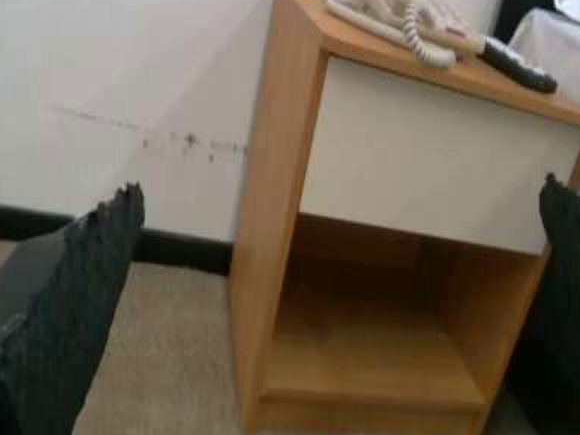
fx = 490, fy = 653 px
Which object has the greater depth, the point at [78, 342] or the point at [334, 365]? point at [334, 365]
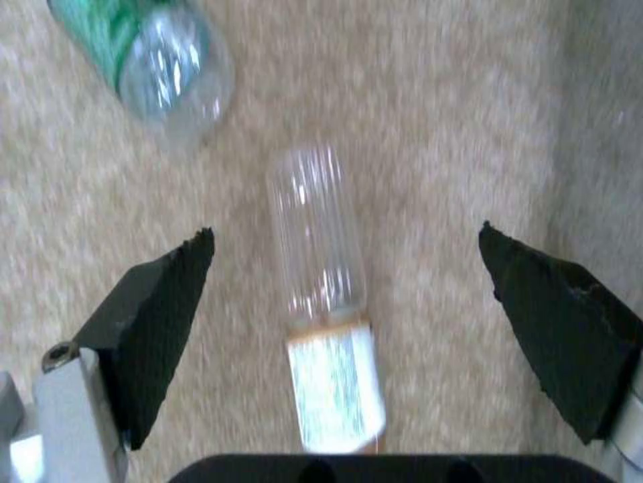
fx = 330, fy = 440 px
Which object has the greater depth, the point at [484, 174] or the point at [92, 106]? point at [484, 174]
